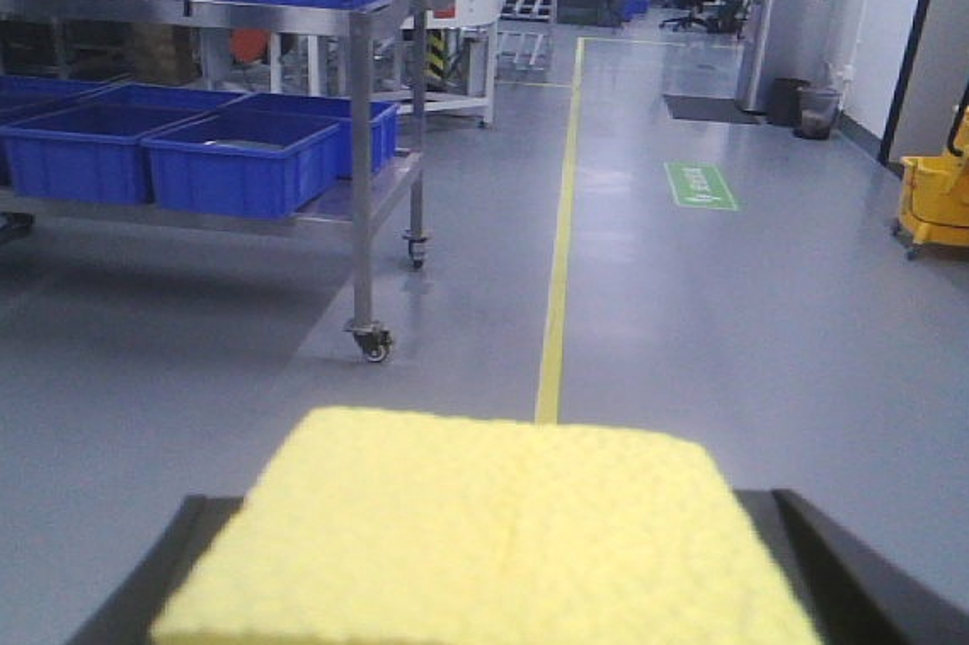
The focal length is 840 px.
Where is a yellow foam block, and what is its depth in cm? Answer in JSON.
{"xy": [499, 577], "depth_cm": 7.9}
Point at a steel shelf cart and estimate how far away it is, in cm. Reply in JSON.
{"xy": [360, 196], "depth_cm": 198.3}
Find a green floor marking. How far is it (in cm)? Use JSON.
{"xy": [697, 186], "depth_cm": 373.6}
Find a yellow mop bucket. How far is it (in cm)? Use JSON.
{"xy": [963, 177], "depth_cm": 284.0}
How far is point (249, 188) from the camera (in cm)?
195.5
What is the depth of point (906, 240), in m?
3.206
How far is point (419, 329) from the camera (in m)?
2.368
